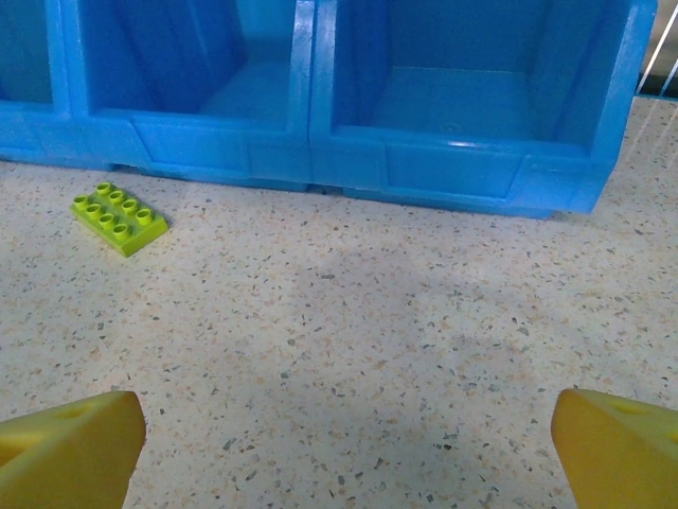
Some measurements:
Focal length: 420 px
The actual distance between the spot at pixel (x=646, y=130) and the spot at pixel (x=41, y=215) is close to 441 mm.
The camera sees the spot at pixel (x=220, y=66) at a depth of 370 mm.
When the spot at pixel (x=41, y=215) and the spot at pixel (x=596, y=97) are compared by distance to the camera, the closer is the spot at pixel (x=596, y=97).
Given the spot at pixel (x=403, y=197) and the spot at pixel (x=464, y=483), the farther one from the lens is the spot at pixel (x=403, y=197).
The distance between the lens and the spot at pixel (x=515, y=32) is 342 mm.
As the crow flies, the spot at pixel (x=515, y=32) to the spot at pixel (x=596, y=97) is 184 mm.
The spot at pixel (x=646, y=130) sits 311 mm from the camera.
